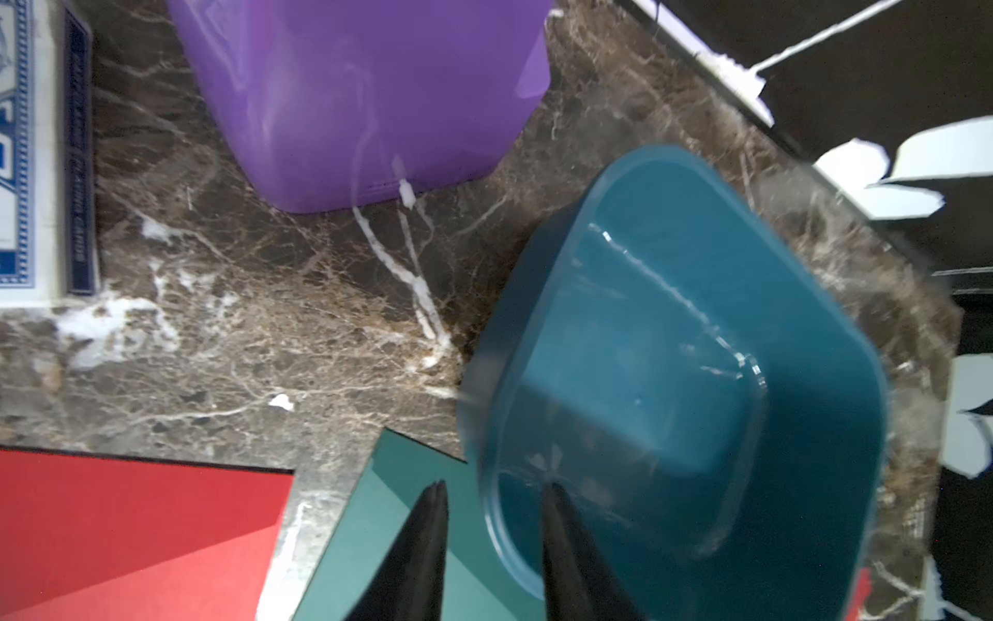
[request] To reach the red envelope, how far do I go left or right, up or down, forward or back?
a: 129 mm left, 40 mm down, 13 mm forward b: 129 mm right, 40 mm down, 13 mm forward c: 129 mm left, 40 mm up, 13 mm forward d: 129 mm right, 40 mm up, 13 mm forward
[reply] a: 129 mm left, 40 mm down, 13 mm forward
